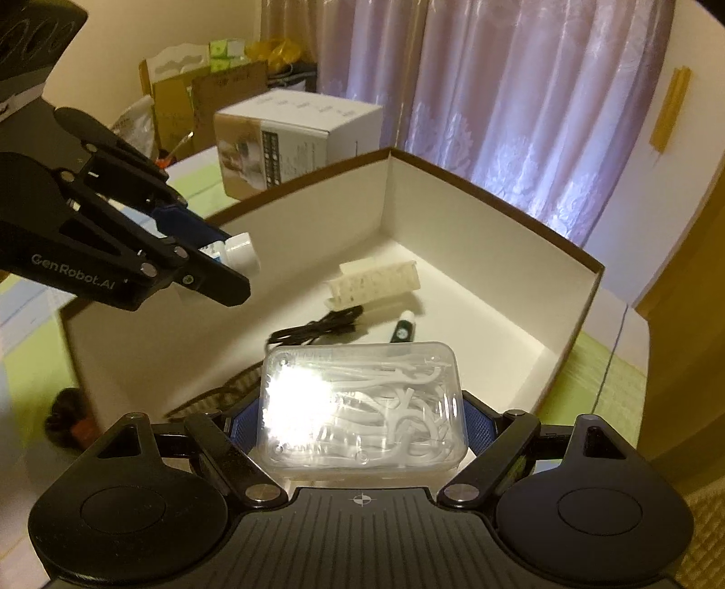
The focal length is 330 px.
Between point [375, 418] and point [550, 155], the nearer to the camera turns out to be point [375, 418].
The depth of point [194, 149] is 100.6 centimeters.
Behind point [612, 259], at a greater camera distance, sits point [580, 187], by 14.6 centimeters.
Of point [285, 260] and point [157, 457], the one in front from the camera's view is point [157, 457].
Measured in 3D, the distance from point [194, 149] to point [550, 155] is 128.0 centimeters.
